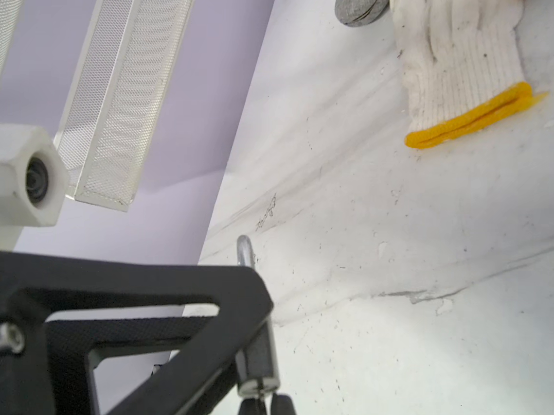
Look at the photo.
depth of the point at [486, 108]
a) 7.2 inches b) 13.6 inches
a) 7.2 inches
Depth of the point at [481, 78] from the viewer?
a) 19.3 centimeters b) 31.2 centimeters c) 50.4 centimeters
a) 19.3 centimeters
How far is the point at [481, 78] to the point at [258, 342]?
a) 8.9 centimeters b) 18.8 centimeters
b) 18.8 centimeters
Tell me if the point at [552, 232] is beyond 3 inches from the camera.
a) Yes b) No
a) Yes
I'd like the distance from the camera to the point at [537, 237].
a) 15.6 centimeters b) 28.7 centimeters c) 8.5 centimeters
a) 15.6 centimeters
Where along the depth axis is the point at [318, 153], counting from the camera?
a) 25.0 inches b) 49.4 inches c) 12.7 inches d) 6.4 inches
c) 12.7 inches
